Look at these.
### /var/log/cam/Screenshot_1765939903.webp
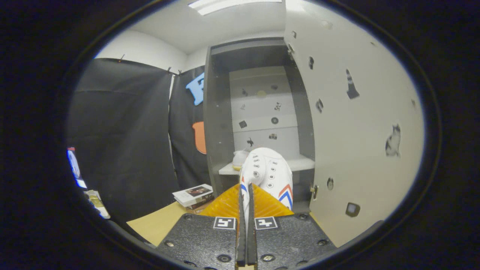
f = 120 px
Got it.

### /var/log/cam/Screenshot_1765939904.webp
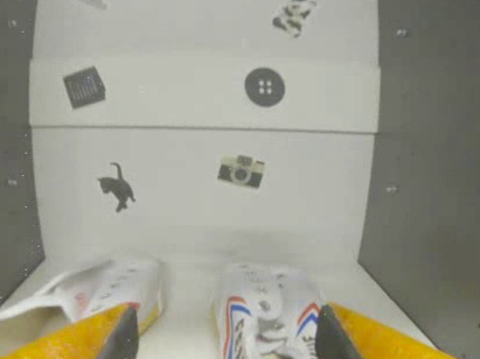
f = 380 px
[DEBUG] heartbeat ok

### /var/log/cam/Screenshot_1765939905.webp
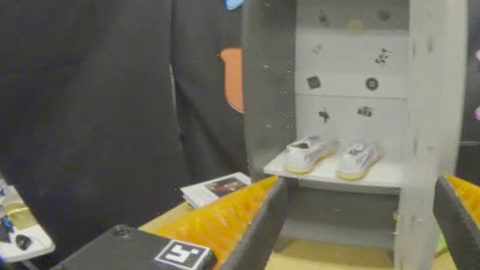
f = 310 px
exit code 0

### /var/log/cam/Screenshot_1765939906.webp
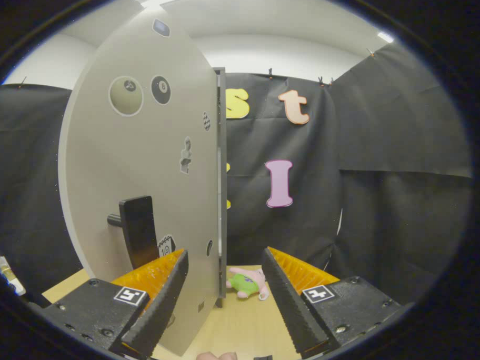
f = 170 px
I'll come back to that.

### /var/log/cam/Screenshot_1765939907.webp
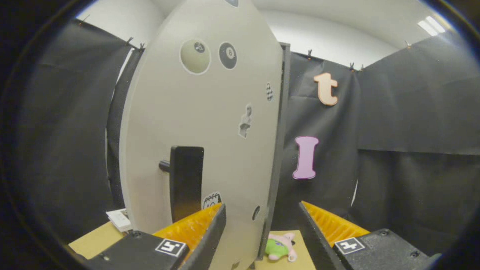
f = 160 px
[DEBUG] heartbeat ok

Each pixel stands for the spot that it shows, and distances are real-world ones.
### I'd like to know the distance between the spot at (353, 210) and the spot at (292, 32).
73.0 inches.

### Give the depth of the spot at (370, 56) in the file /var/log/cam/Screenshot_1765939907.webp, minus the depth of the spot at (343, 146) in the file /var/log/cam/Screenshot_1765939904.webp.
28.1 inches.

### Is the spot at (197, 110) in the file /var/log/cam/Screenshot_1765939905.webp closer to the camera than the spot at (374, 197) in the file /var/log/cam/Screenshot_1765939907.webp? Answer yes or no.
No.

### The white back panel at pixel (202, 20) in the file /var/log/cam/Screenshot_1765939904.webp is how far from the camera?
13.5 inches.

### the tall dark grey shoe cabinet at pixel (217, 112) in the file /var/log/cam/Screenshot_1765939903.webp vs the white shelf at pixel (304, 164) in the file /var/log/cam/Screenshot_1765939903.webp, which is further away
The tall dark grey shoe cabinet.

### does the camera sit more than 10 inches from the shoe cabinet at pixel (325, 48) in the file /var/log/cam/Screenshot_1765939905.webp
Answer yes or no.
Yes.

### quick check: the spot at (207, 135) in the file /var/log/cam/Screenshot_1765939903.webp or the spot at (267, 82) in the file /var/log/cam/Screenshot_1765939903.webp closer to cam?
The spot at (207, 135) in the file /var/log/cam/Screenshot_1765939903.webp.

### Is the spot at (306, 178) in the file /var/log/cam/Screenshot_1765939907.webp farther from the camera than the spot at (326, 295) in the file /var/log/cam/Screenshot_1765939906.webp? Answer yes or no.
Yes.

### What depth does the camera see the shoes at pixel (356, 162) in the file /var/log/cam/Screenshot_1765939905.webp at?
27.1 inches.

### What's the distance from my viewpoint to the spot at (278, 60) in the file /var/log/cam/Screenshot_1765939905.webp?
31.3 inches.

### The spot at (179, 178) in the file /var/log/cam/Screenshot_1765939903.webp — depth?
40.5 inches.

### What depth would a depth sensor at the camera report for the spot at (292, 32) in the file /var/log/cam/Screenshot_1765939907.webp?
47.1 inches.

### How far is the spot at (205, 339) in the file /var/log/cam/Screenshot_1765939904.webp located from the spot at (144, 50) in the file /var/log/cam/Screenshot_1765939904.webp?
11.9 inches.

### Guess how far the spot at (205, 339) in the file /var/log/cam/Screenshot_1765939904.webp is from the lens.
10.5 inches.

